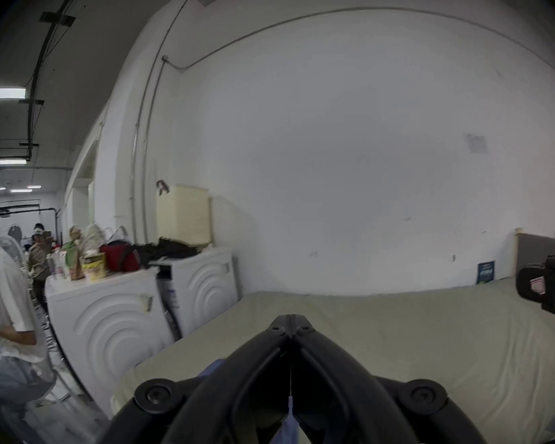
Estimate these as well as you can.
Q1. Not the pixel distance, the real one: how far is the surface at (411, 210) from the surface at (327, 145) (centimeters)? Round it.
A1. ~71 centimeters

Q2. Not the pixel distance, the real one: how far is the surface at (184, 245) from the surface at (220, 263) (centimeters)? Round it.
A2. ~26 centimeters

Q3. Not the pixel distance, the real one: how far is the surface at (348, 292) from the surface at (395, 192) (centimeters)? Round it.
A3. ~73 centimeters

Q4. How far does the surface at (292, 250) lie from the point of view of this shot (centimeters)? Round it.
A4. ~136 centimeters

